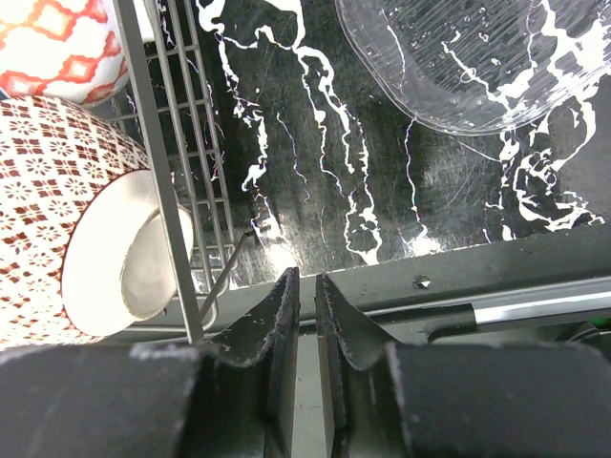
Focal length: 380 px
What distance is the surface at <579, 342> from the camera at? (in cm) 21.6 centimetres
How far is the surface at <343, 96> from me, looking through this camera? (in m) 0.226 metres
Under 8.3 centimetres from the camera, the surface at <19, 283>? no
